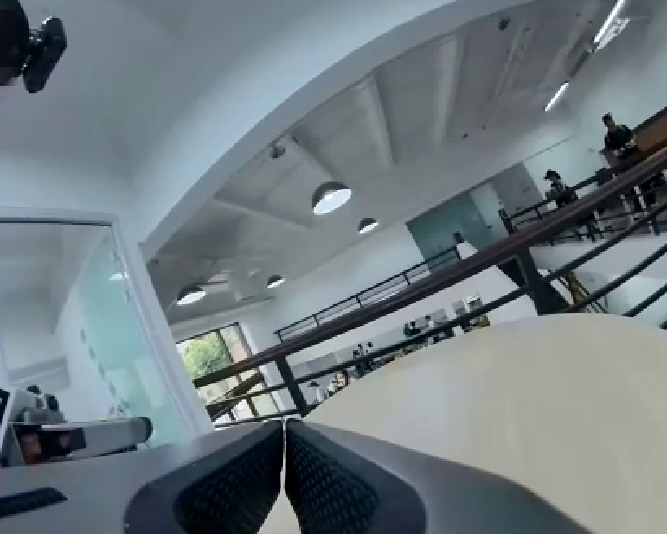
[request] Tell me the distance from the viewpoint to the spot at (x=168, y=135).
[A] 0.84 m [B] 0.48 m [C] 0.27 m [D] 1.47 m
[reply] [D] 1.47 m
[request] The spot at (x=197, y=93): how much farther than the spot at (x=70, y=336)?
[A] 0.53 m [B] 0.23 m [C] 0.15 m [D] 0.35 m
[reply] [A] 0.53 m
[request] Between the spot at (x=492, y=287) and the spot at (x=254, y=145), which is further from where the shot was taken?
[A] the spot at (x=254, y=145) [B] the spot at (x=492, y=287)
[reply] [B] the spot at (x=492, y=287)
